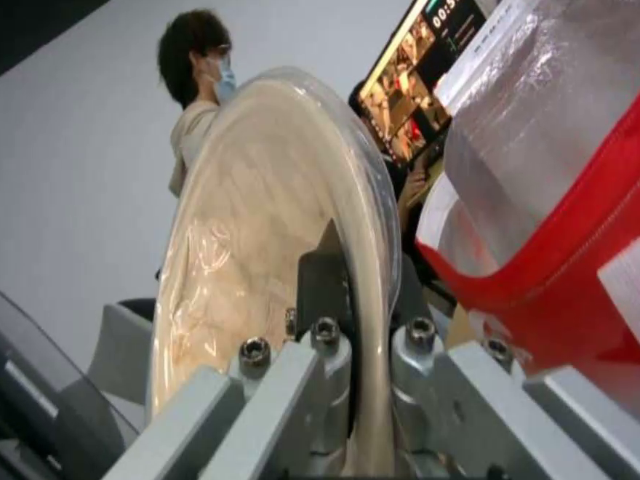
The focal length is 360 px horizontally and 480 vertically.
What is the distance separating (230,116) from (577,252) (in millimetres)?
210

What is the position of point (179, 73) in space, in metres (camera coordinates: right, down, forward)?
(-0.497, -0.441, 1.238)

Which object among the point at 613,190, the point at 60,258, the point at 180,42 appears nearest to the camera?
the point at 613,190

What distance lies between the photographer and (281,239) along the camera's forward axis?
0.596ft

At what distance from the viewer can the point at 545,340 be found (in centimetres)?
26.3

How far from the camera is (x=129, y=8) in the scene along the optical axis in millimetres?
2962

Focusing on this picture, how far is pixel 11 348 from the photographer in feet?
1.463

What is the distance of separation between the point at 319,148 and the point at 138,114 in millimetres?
3075

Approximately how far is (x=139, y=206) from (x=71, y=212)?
430mm

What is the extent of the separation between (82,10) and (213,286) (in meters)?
3.509

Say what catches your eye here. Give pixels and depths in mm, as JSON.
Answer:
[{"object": "bowl", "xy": [273, 275], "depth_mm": 191}]

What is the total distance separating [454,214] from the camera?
454 mm

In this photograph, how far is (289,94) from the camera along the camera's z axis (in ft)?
0.464

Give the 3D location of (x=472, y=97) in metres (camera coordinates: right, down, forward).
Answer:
(0.209, -0.147, 0.485)

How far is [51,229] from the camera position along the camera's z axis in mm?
2336

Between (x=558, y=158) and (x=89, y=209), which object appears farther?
(x=89, y=209)

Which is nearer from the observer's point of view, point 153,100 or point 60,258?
point 60,258

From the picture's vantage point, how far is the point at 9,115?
96.56 inches
